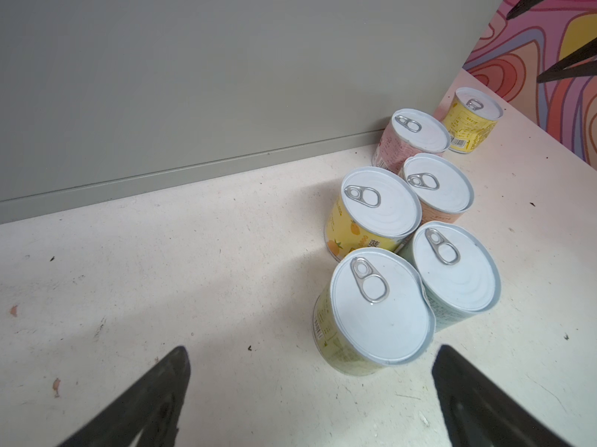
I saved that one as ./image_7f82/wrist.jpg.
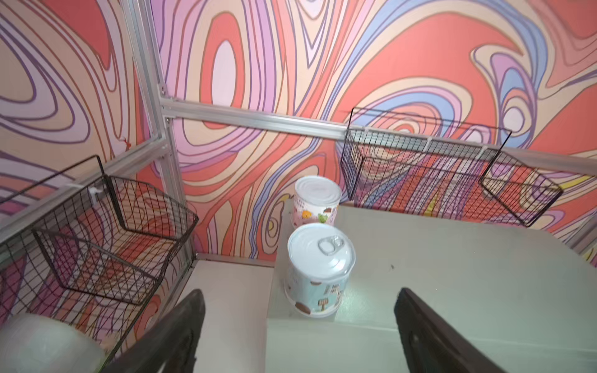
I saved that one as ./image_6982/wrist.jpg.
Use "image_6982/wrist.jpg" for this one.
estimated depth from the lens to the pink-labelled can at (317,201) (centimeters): 30.8
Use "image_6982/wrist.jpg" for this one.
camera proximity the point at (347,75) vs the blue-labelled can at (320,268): blue-labelled can at (320,268)
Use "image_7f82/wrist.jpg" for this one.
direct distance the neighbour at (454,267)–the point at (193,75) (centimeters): 24.7
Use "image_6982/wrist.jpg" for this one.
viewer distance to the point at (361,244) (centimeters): 33.3
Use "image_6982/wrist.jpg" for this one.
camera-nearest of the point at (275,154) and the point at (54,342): point at (54,342)
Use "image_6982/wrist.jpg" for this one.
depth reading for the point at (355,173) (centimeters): 58.1
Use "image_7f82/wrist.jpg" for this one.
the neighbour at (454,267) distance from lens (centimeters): 19.4
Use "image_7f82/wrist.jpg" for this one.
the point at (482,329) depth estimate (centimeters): 23.3
